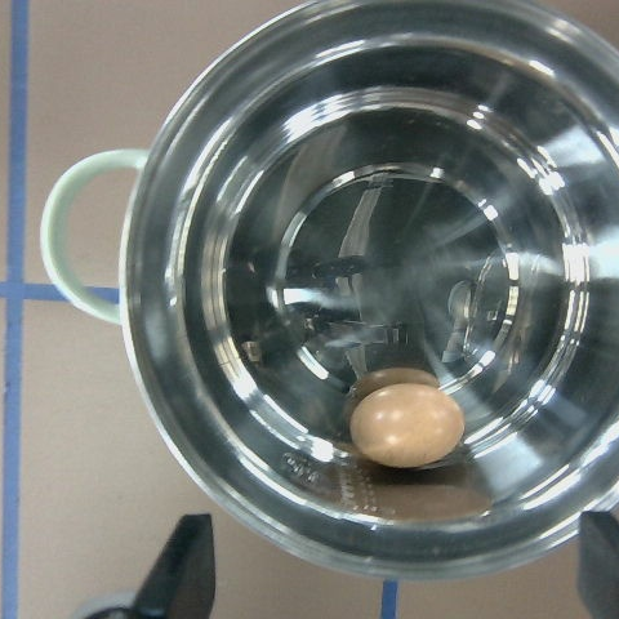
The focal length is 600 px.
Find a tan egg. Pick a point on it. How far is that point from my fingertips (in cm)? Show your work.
Where the fingertips would meet: at (391, 525), depth ≈ 16.0 cm
Tan egg: at (406, 426), depth ≈ 30.2 cm
Ahead = object depth − fingertip depth = 30.2 − 16.0 = 14.2 cm
Right of the fingertips ≈ 1.8 cm
Down from the fingertips ≈ 0.1 cm
Total distance = √(ahead² + right² + down²) = √(14.2² + 1.8² + 0.1²) = 14.3 cm
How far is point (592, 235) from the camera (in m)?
0.297
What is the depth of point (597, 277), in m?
0.300
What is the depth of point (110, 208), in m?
0.359
